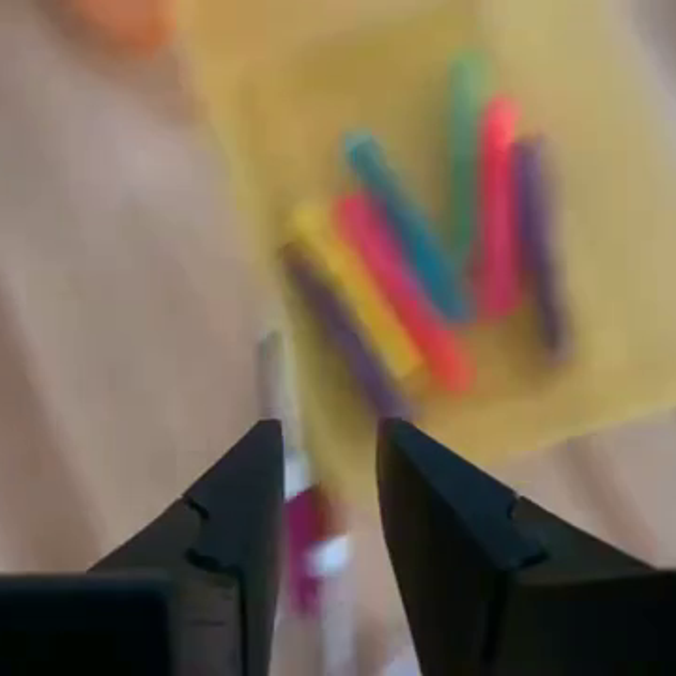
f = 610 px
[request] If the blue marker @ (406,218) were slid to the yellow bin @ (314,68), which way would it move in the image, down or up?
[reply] Up
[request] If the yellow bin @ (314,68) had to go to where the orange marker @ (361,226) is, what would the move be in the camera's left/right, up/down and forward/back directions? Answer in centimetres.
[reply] Right: 1.8 cm; down: 6.8 cm; back: 1.3 cm
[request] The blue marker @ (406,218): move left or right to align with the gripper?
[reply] Left
